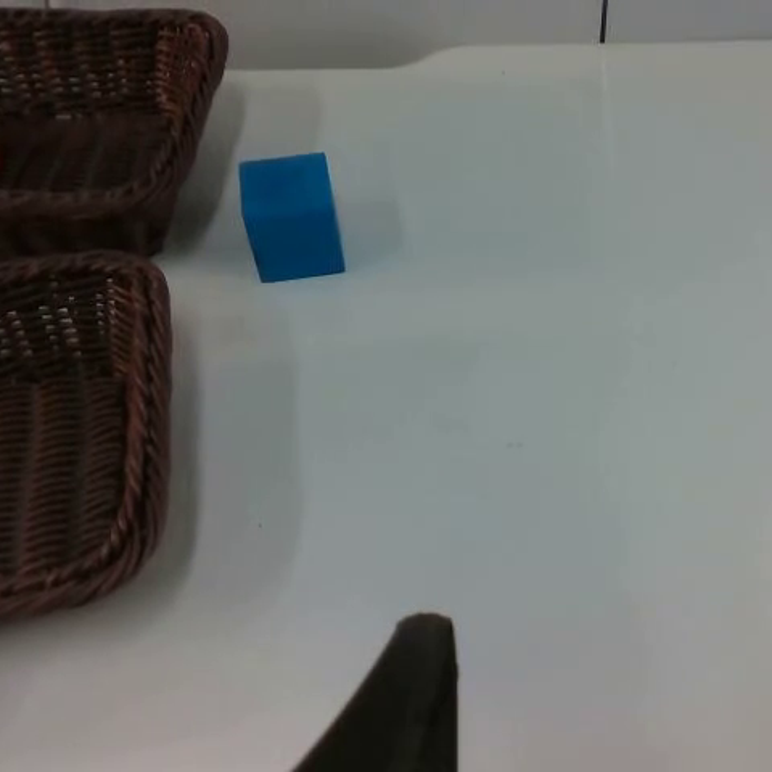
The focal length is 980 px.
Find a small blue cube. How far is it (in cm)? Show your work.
Location: (288, 216)
Edges: (280, 157), (299, 277)
Size in the image = √((299 − 280)² + (277 − 157)²) = 121 px
Real size ≈ 6.7 cm
Distance = focal length × real size / size in the image = 980 × 6.7 / 121 = 54.3 cm
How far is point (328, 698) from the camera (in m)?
0.40
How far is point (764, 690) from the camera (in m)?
0.40
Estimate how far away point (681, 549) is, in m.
0.45
